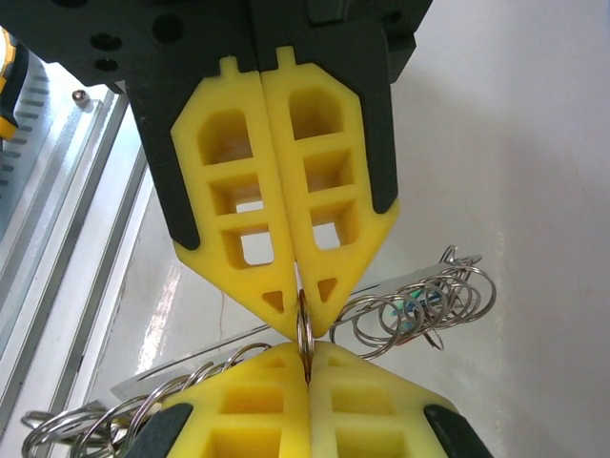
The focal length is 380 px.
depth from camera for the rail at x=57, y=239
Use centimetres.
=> Its depth is about 25.0 centimetres.
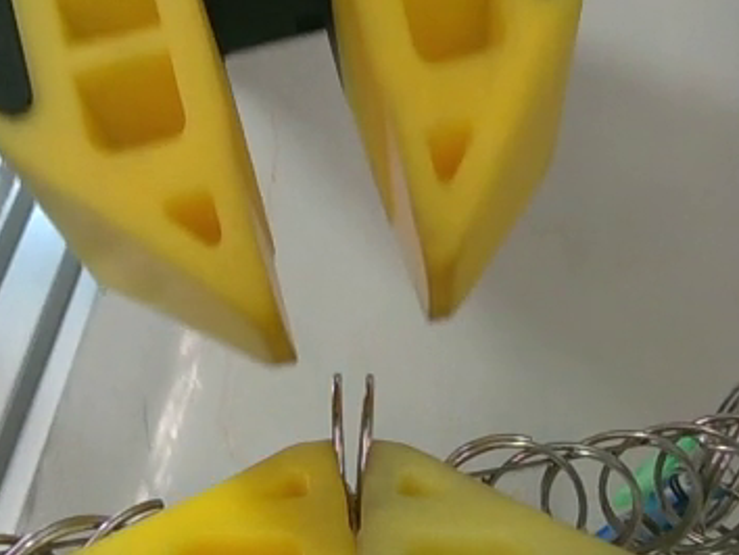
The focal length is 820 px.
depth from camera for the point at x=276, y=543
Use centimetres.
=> Its depth is about 7.3 centimetres.
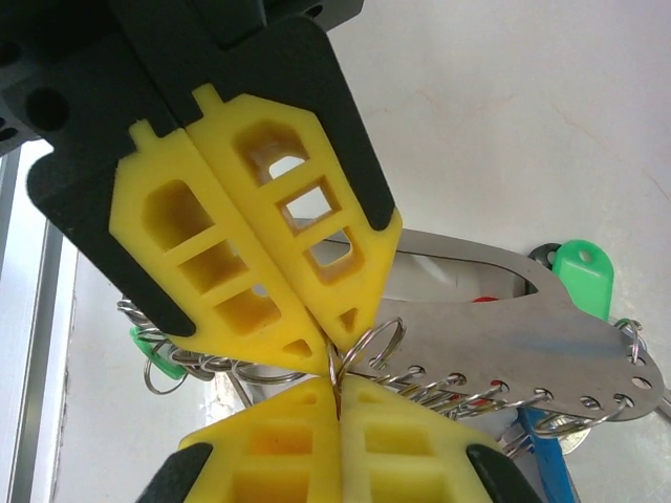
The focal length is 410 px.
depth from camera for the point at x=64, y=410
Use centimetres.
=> Its depth is about 17.0 centimetres.
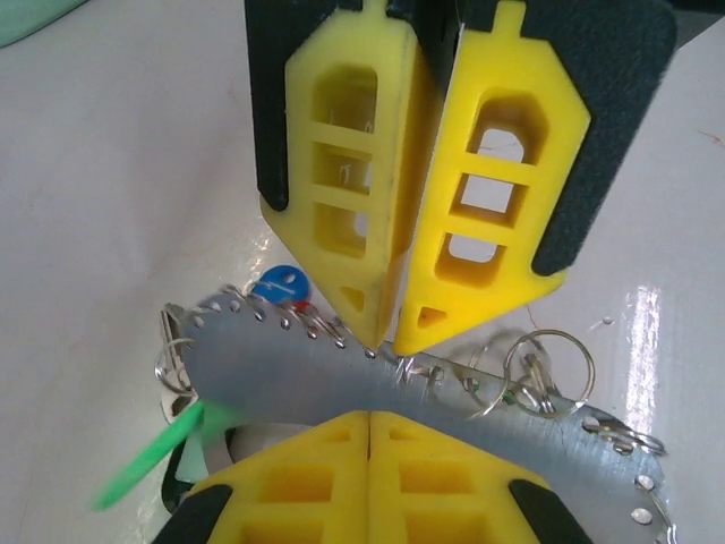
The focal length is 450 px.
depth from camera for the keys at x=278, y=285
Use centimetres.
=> Its depth is about 19.2 centimetres.
